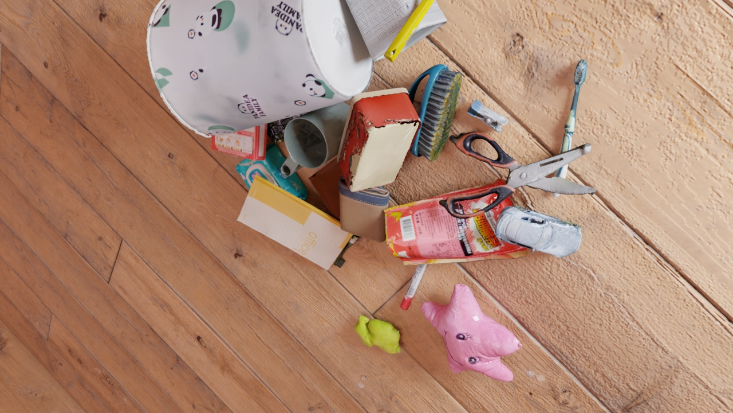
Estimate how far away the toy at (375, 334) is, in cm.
104.5
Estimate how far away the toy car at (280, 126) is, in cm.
92.0
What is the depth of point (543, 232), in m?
0.732
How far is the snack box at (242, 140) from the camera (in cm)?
96.4
